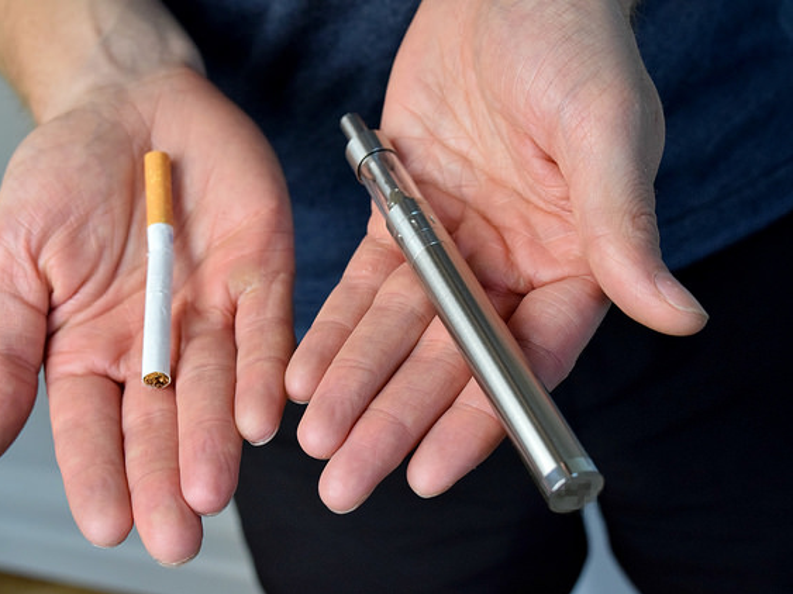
[request] For this image, is the camera closer to the vape pen or not, when compared with the spot at pixel column 127, row 275? Return a boolean.
[reply] true
[request] How far back from the lens is the spot at pixel column 35, row 282?
[reply] 46.1 centimetres
[request] How far from the camera would you say the spot at pixel column 192, row 390 is?
[reply] 42.9 centimetres
[request] what depth is the spot at pixel column 441, row 163 at
[reply] 49.4 centimetres
[request] The vape pen at pixel column 473, row 325 from the spot at pixel column 127, row 275, distance?
[reply] 15.2 centimetres
